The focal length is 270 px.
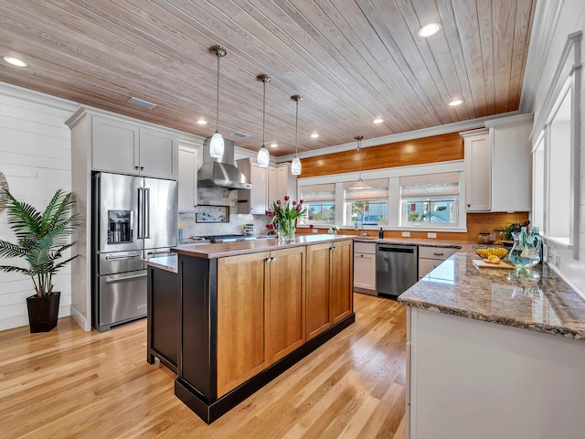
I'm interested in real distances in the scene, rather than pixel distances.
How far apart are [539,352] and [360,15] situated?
224 centimetres

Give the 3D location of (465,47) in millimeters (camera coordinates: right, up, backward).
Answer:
(1489, 1481, -2332)

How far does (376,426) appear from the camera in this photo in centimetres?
171

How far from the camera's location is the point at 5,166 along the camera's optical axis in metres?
3.04

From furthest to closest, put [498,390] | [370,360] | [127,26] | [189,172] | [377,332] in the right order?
[189,172]
[377,332]
[370,360]
[127,26]
[498,390]

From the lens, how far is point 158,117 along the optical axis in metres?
4.05

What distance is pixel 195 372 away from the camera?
1.85 meters

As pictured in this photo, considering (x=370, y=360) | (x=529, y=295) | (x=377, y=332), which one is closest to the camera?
(x=529, y=295)

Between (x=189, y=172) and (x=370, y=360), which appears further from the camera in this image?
(x=189, y=172)

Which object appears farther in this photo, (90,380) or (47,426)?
(90,380)

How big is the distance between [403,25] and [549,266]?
2.07 meters

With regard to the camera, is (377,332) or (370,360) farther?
(377,332)

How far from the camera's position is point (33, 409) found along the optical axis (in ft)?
6.02

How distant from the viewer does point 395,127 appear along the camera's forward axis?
440 centimetres

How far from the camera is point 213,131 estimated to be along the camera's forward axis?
473 cm

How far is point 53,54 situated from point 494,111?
5.09 m

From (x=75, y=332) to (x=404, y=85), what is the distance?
461 centimetres

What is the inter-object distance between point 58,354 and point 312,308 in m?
2.43

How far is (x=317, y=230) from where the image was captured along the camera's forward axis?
5934 mm

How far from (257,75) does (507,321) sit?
112 inches

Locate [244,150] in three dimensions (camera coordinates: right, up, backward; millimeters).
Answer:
(-1019, 1466, -5762)

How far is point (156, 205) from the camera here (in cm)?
361

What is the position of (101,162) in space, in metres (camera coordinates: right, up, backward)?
(-2.24, 0.67, -3.17)
